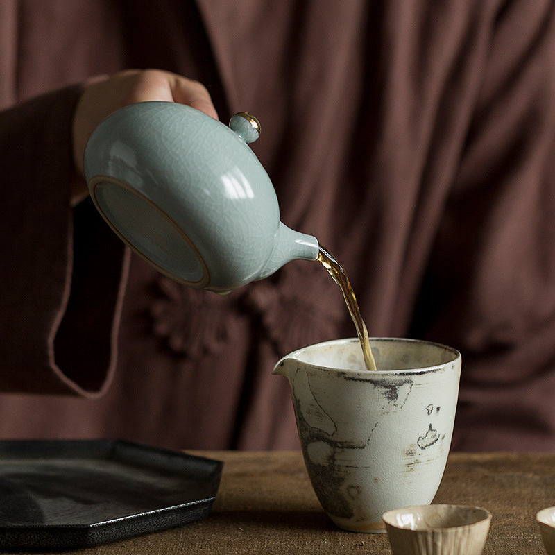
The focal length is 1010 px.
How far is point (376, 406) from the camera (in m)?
0.494
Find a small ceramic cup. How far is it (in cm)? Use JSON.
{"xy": [373, 424], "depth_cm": 49.6}
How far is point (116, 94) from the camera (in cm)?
65.6
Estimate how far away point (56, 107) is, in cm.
69.1
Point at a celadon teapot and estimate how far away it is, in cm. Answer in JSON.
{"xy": [190, 195], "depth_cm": 44.9}
